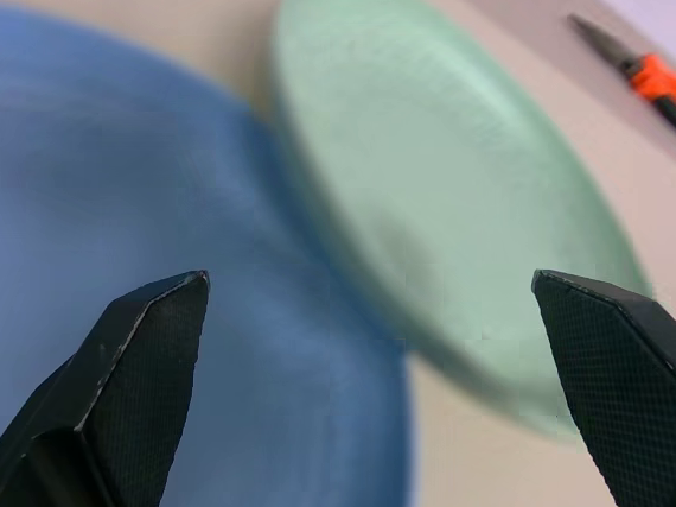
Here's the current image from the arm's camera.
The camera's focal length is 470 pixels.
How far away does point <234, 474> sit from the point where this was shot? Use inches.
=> It's 4.4 in away.
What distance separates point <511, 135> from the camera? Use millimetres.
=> Estimated at 245 mm.
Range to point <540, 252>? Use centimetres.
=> 21.5 cm from the camera.
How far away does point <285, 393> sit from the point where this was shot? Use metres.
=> It's roughly 0.126 m from the lens.
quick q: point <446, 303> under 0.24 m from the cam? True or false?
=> true
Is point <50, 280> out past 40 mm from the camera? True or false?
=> true
